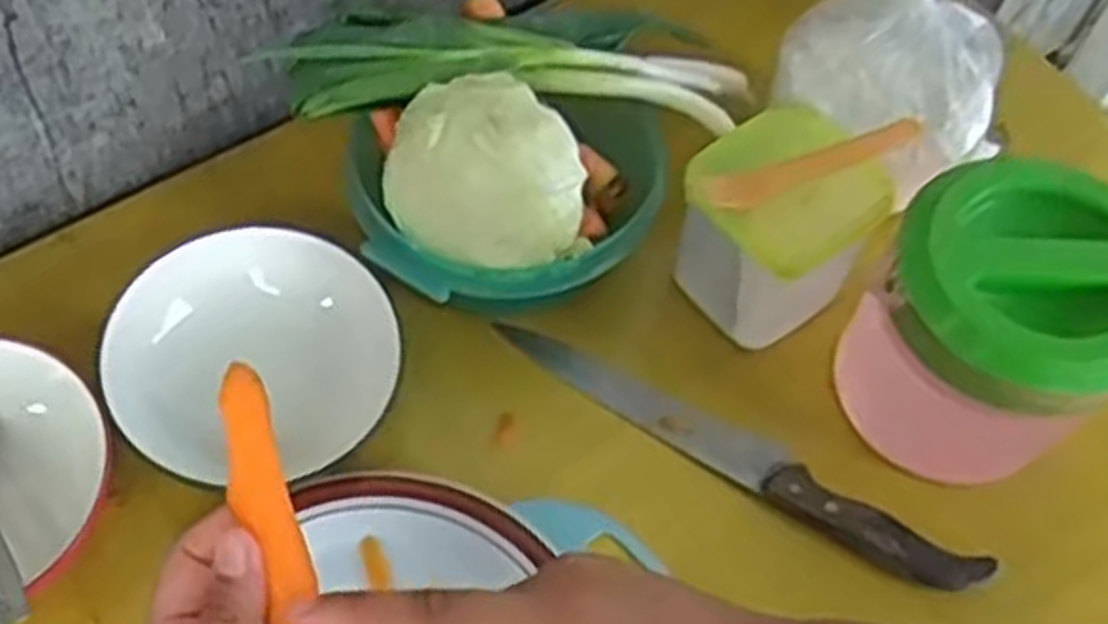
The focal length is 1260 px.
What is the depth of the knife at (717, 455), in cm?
72.7
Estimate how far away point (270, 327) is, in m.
0.707
